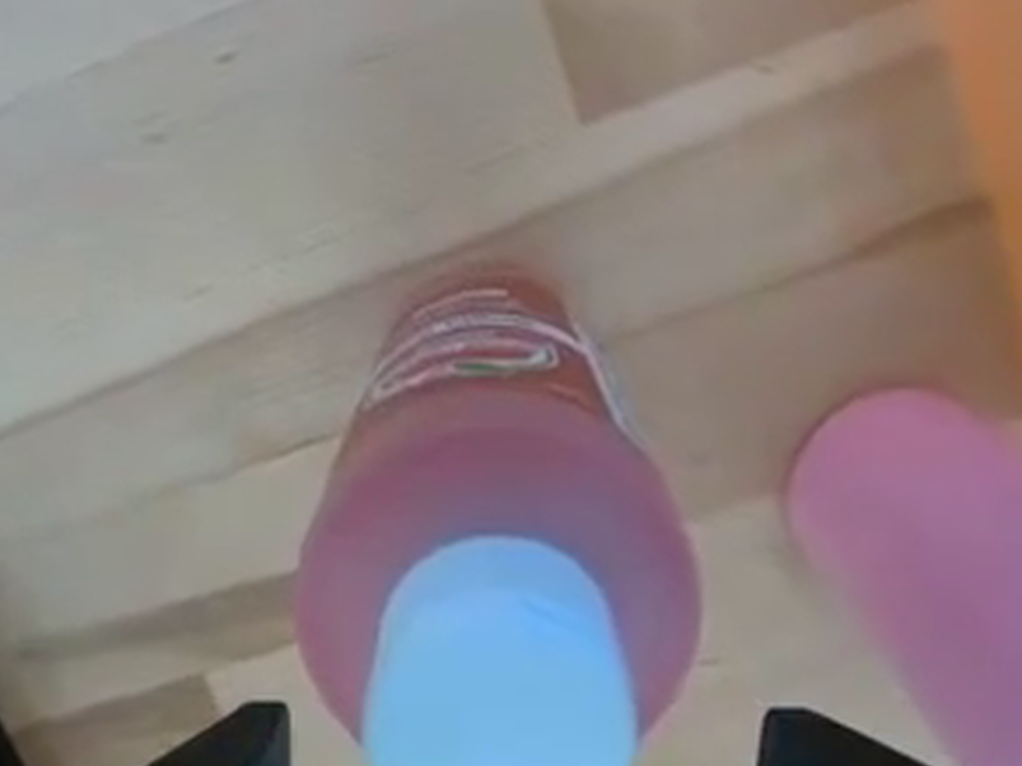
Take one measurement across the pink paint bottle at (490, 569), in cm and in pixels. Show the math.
Actual size ≈ 4.7 cm
Edge pixels: (308, 663), (660, 482)
Apparent size = sqrt((660 - 308)^2 + (663 - 482)^2) = 396 px
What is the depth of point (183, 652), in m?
0.29
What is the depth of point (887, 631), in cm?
20.4
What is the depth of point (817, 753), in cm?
9.4
